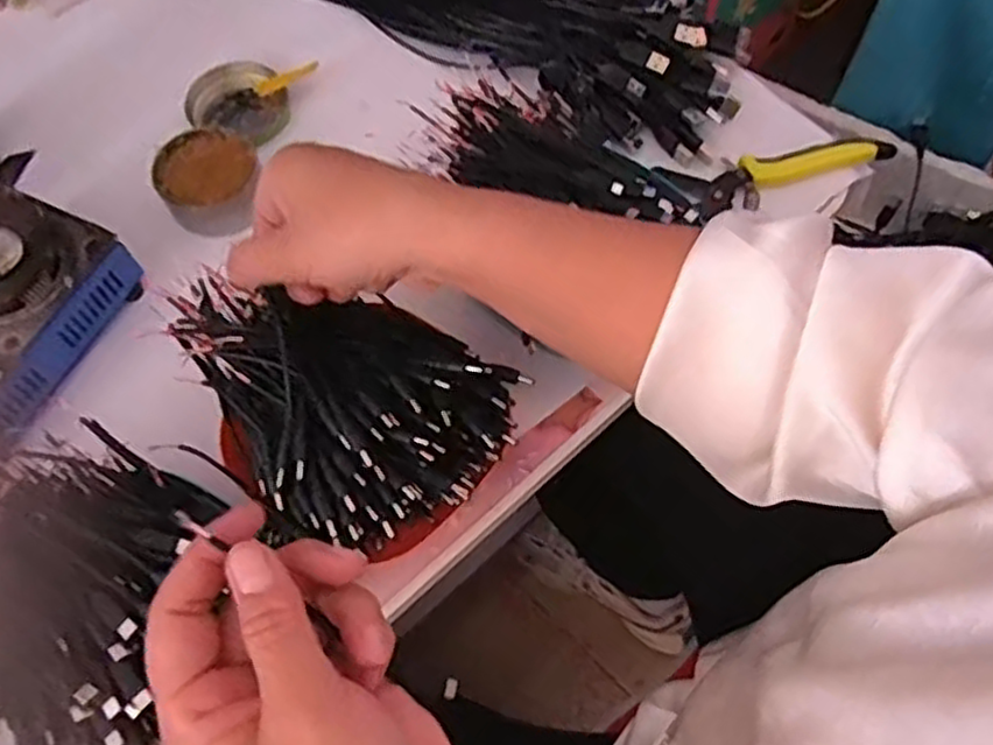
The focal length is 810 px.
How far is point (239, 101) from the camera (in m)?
0.54
